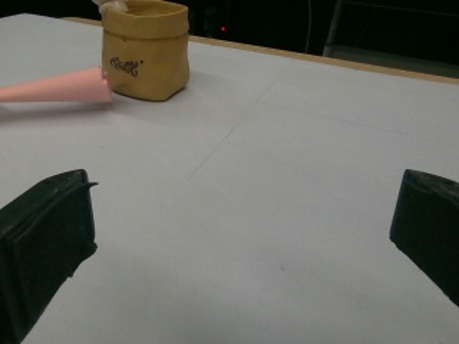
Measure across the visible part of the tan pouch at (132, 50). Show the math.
Physical size: about 7.7 cm
Edge pixels: (102, 50), (187, 50)
Size in pixels = 187 - 102 = 85 px
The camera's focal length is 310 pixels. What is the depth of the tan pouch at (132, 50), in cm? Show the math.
Distance from the camera = focal length * physical size / size in pixels = 310 * 7.7 / 85 = 28.1 cm
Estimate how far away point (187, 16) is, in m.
0.276
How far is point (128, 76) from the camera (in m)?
0.284
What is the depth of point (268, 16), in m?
1.631
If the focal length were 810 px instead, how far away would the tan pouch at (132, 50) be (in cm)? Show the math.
Distance from the camera = focal length * physical size / size in pixels = 810 * 7.7 / 85 = 73.4 cm
